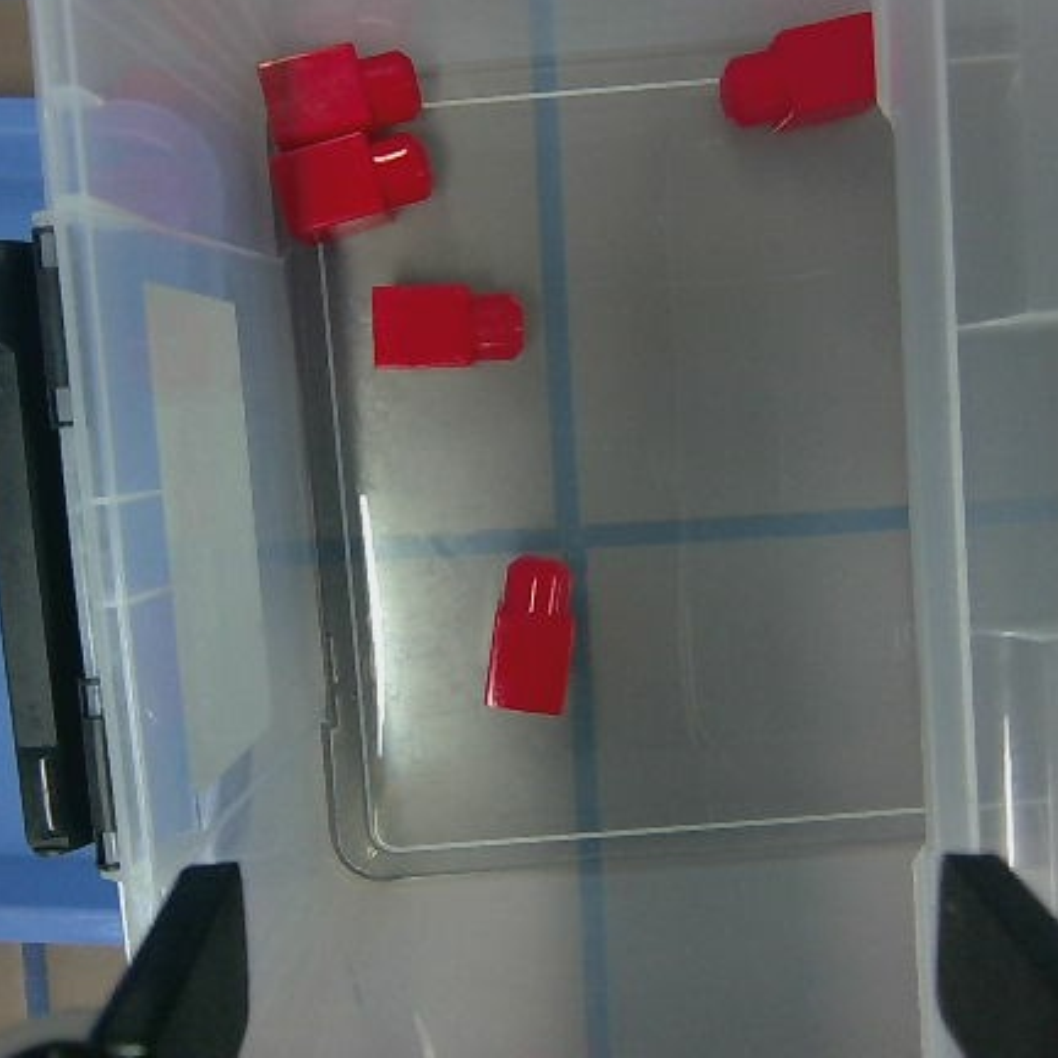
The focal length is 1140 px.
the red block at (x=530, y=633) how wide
33 millimetres.
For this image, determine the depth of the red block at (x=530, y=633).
437 millimetres.
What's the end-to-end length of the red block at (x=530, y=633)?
61 millimetres.
